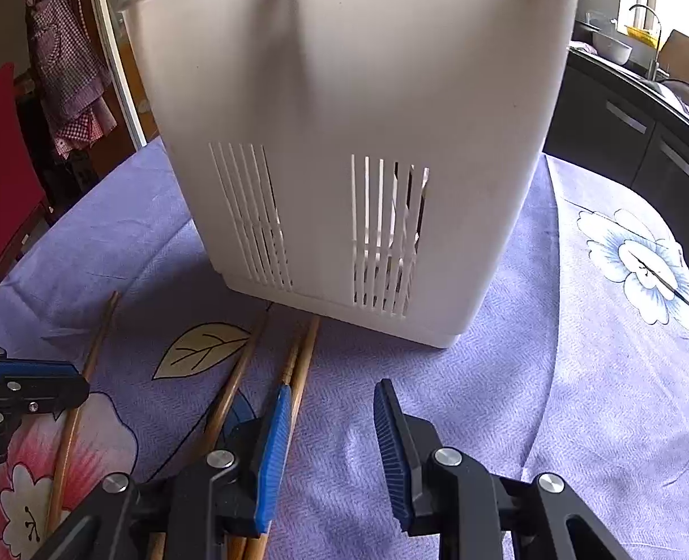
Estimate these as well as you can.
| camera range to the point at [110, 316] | 17.9 centimetres |
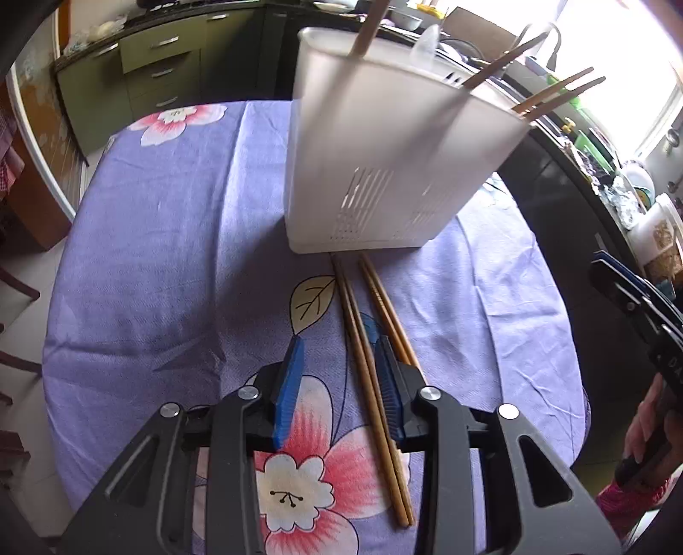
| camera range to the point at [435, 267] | 23.6 centimetres |
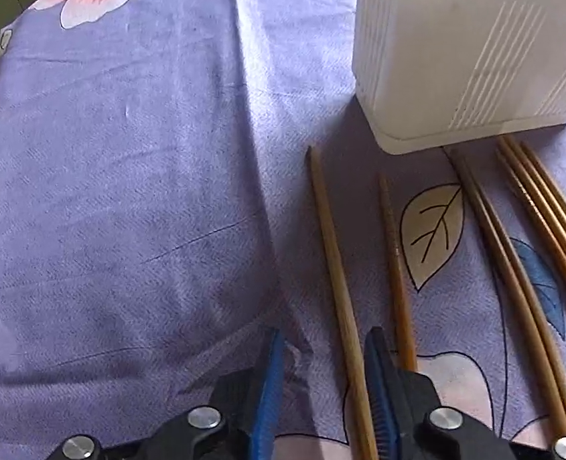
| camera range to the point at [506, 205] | 17.7 centimetres |
